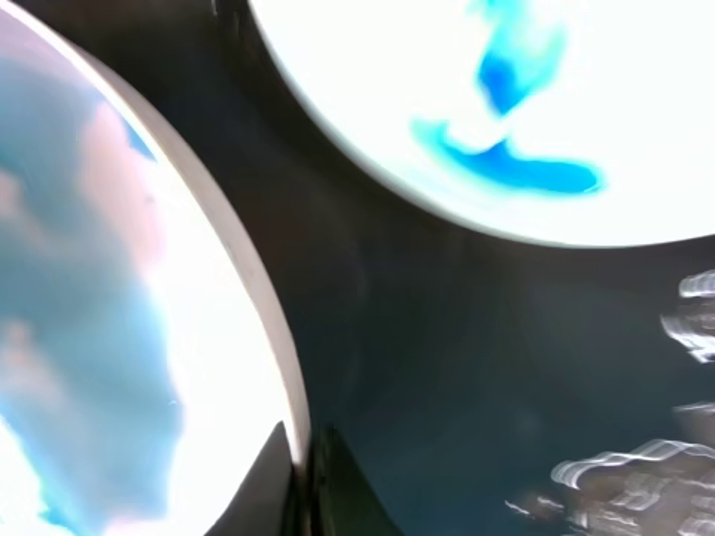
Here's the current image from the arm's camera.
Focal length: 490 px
The 3D distance between the surface at (489, 54) and the surface at (110, 45) comes to 11.6 cm.
Seen from the camera, the surface at (441, 465) lies at a depth of 15.5 cm.
The camera is separated from the surface at (243, 81) by 14.5 cm.
distance from the surface at (441, 465) to the surface at (20, 276) is roughly 13.4 cm
For the surface at (489, 54) versus the surface at (343, 372), the deeper object is the surface at (343, 372).
The real-world distance between the surface at (243, 81) and the surface at (121, 378) is approximately 9.4 cm.
The camera is separated from the surface at (110, 45) by 14.8 cm.
From the viewpoint of this photo, the surface at (121, 378) is 11.2 cm away.
